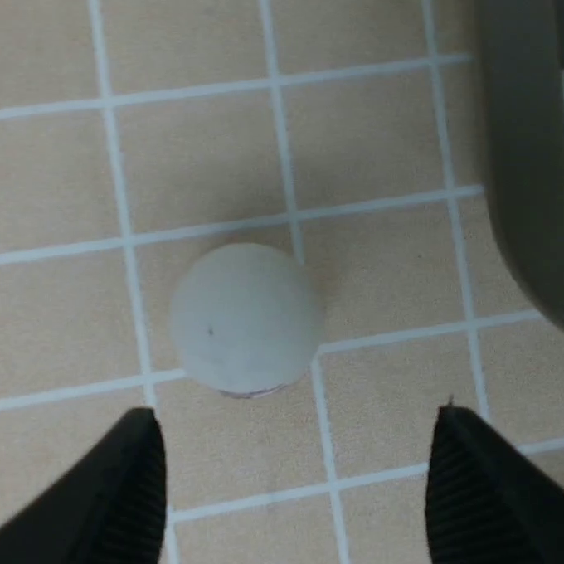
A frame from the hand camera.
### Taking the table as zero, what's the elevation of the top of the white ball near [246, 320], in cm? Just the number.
3.6

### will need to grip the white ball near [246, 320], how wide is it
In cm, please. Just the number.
3.8

